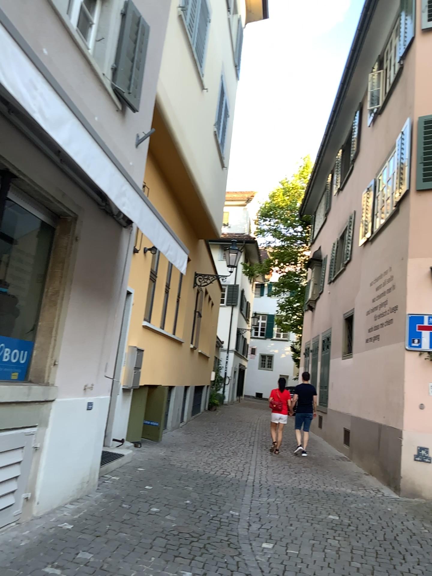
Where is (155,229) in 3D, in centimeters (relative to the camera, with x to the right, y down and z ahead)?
(-49, -43, 391)

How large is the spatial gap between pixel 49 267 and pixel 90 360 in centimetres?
109

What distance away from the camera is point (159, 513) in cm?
457

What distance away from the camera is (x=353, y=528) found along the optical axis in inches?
192

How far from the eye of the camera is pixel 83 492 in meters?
4.85

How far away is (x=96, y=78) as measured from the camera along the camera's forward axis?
450 cm

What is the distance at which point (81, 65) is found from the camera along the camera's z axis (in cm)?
414

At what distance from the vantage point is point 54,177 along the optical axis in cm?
407

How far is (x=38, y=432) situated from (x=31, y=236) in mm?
1864

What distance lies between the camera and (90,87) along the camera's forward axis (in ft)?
14.2

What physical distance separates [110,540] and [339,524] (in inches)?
97.6

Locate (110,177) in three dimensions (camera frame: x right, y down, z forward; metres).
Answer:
(-0.65, -0.65, 2.98)

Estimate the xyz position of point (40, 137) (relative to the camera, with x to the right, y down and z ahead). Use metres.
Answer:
(-1.34, -1.11, 3.67)

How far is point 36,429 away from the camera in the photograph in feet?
12.8

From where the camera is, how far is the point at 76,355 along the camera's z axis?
15.0 ft
